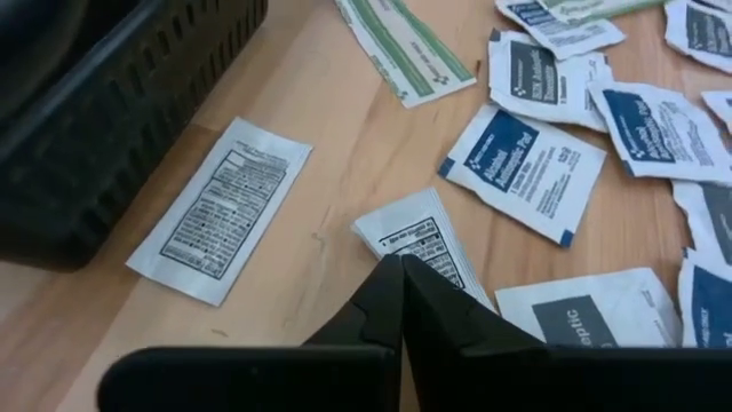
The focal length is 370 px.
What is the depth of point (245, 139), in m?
0.14
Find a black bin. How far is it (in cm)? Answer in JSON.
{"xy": [87, 142], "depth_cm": 8.4}
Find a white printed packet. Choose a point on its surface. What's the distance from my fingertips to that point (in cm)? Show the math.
Where the fingertips would meet: pixel (402, 274), depth ≈ 11.0 cm
White printed packet: pixel (598, 310), depth ≈ 11.2 cm
Ahead = object depth − fingertip depth = 11.2 − 11.0 = 0.2 cm
Right of the fingertips ≈ 6.0 cm
Down from the fingertips ≈ 1.2 cm
Distance = √(ahead² + right² + down²) = √(0.2² + 6.0² + 1.2²) = 6.1 cm
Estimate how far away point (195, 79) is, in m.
0.12
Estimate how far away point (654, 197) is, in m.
0.14
